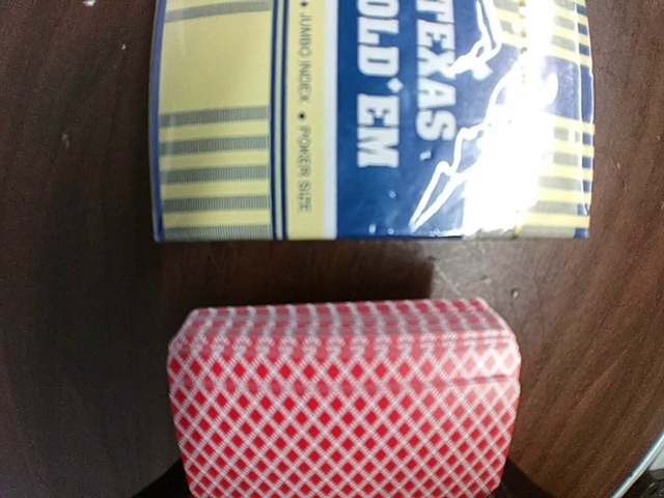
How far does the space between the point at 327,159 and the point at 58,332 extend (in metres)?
0.098

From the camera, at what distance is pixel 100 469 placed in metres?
0.099

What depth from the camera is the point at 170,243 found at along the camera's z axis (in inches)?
3.11

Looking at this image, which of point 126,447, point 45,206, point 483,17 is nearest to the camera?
point 483,17

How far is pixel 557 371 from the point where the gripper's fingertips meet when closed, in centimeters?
7.3

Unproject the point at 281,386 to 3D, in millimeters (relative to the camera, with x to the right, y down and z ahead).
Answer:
(-10, 21, 56)

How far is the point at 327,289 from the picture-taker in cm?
8.5

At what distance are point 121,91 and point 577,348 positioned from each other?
15.4 cm

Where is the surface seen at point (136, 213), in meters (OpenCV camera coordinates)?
(-0.051, -0.011, 0.076)

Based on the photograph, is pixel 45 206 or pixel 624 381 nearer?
pixel 45 206

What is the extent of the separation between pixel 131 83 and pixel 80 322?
6.9 cm

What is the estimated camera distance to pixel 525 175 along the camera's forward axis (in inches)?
2.39

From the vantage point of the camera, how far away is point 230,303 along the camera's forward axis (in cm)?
8.4

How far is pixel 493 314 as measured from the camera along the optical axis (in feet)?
0.210

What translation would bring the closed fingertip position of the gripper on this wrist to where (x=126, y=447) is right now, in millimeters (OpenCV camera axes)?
(-77, 14, 2)

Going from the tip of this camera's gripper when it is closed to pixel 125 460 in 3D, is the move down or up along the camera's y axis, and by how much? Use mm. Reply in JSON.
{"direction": "down", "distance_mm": 21}

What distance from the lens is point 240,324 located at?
0.062 meters

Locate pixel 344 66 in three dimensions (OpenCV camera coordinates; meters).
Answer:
(0.001, -0.033, 0.053)

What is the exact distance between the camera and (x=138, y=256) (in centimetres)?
7.9

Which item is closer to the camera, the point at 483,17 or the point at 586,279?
the point at 483,17

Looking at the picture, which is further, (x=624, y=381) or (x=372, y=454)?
(x=624, y=381)

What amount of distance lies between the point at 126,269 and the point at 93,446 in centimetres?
7.8

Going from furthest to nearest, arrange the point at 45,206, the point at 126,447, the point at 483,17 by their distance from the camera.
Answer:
the point at 126,447
the point at 45,206
the point at 483,17

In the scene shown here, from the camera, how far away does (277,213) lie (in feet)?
0.194

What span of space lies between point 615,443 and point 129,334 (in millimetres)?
203

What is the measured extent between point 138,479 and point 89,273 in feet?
0.274

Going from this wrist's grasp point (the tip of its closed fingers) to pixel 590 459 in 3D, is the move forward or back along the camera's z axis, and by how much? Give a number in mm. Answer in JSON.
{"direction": "forward", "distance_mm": 21}
